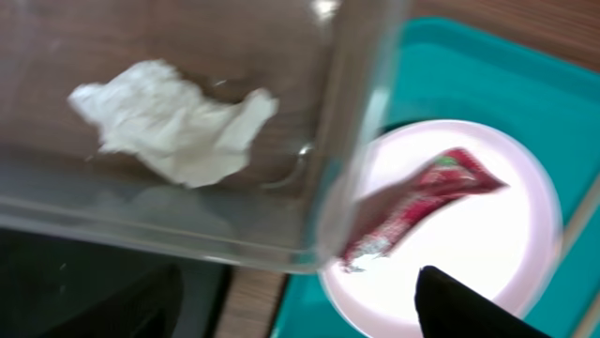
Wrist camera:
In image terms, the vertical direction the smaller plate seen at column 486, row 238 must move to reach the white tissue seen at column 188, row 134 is up.
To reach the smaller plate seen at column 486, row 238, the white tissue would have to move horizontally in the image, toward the right.
